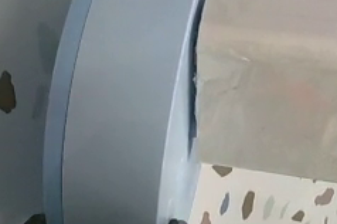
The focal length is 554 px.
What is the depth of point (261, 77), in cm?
12.2
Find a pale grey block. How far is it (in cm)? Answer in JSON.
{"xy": [329, 82], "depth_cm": 11.9}
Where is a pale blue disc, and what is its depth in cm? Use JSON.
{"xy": [116, 74], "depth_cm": 11.7}
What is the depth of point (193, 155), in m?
0.150
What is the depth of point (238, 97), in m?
0.128
